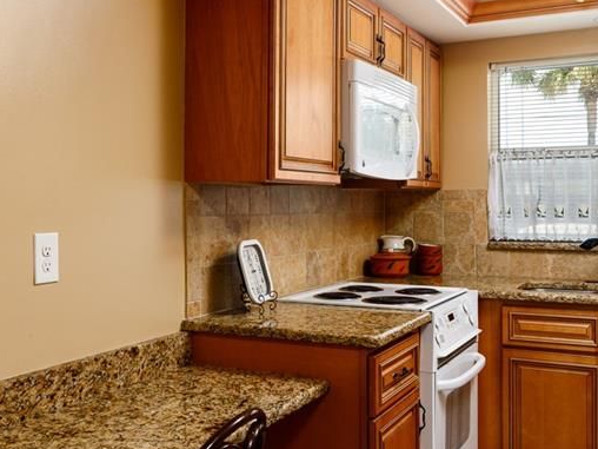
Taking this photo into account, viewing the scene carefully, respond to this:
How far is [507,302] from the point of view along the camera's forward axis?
3150 millimetres

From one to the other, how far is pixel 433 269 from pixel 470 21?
1.27 meters

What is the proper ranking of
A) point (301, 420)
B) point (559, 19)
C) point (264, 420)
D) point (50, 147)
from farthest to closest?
point (559, 19) > point (301, 420) > point (50, 147) > point (264, 420)

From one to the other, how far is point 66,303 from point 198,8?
3.41ft

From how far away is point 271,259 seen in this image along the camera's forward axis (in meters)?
2.82

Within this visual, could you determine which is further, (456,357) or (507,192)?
(507,192)

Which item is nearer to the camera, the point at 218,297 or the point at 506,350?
the point at 218,297

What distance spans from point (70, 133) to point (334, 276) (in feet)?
5.77

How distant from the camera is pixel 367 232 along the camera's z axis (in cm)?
379

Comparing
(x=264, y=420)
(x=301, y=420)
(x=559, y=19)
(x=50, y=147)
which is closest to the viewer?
(x=264, y=420)

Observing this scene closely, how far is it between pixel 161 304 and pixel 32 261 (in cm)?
55

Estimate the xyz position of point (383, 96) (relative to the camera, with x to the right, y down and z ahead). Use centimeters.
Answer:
(33, -51, 281)

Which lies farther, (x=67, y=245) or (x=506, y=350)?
(x=506, y=350)

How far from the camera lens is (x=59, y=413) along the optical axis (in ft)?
5.83

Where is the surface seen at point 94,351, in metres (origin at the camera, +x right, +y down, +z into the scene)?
(-0.57, 0.35, 1.96)

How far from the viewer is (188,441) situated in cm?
158

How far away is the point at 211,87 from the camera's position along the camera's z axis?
2.27m

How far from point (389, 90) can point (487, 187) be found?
3.83 ft

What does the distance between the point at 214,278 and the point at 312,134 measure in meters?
0.61

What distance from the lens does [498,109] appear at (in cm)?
378

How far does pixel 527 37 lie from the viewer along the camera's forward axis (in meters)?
3.65

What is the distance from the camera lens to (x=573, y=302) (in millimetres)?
3035

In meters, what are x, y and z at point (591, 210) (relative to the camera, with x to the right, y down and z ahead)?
(1.45, -0.07, 3.57)
